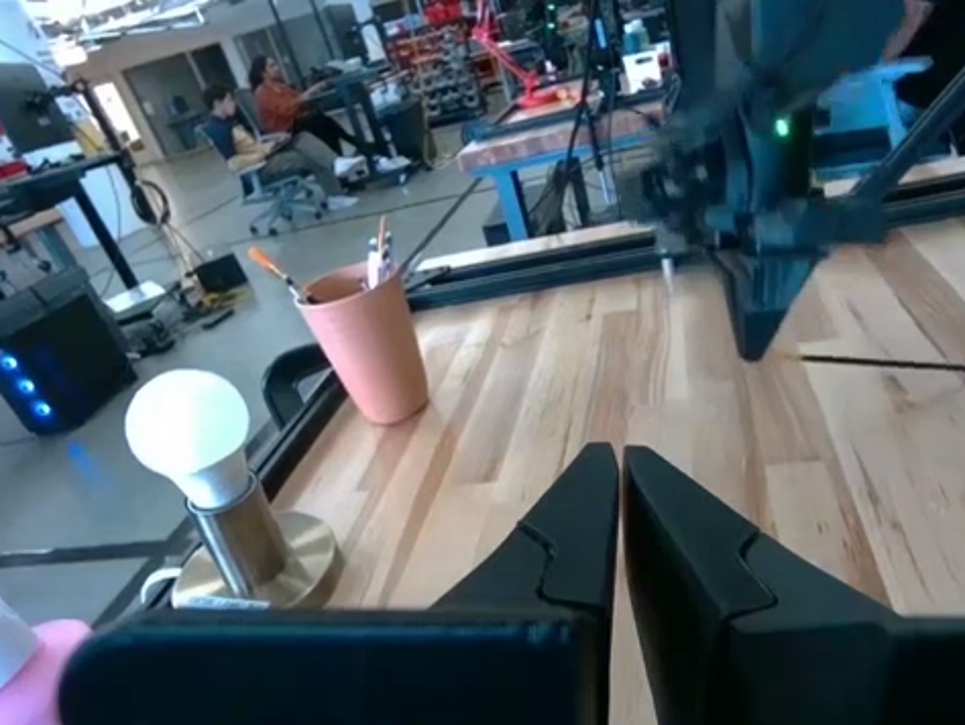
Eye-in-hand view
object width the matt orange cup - 7.3 centimetres
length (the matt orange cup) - 13.7 centimetres
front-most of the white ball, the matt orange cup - the white ball
